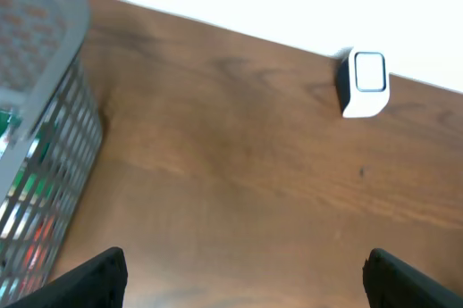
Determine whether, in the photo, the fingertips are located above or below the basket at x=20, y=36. below
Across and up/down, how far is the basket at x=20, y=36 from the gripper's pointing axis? left: 0.272 m and up: 0.055 m
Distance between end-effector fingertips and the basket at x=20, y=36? 0.415 m
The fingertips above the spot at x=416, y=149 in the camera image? no
